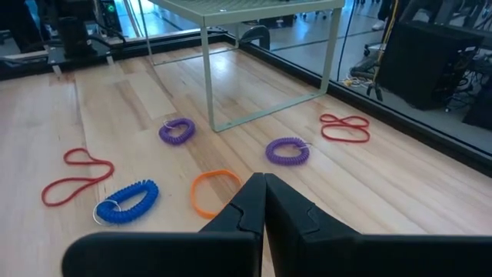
Input: With the origin at the purple coil seen at (284, 161) and x increasing to the left in the image, is the blue coil seen at (118, 218)'s x coordinate positive or negative?
Output: Positive.
Input: Sweeping across the image from its left edge, which of the purple coil seen at (284, 161) or the blue coil seen at (118, 218) would the gripper draw level with first?
Output: The blue coil.
